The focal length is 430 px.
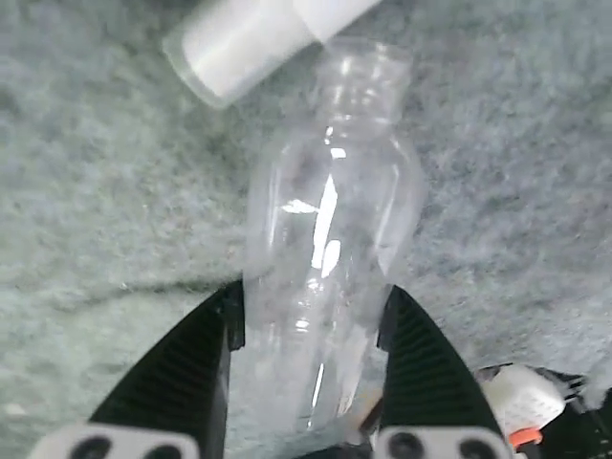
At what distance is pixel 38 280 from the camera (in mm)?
138

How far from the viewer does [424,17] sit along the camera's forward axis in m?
0.111

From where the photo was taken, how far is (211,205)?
13.3 centimetres

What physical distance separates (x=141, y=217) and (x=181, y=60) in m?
0.050

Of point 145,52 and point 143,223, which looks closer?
point 145,52

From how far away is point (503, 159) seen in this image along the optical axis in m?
0.145

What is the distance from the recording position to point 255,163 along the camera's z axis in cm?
12.7

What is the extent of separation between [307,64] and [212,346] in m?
0.075

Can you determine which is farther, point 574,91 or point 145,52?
point 574,91

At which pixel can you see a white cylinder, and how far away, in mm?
(258, 33), 90 mm

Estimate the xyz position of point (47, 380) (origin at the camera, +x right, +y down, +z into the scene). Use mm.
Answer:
(-105, 59, 169)

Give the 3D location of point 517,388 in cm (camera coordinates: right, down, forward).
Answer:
(10.4, 8.2, 22.3)

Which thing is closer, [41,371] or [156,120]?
[156,120]

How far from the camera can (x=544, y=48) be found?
0.124 m

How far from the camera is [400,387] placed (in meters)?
0.093

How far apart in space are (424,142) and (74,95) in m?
0.097

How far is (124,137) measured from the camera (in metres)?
0.114

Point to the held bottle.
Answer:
[329,192]

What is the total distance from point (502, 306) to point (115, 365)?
0.549 feet
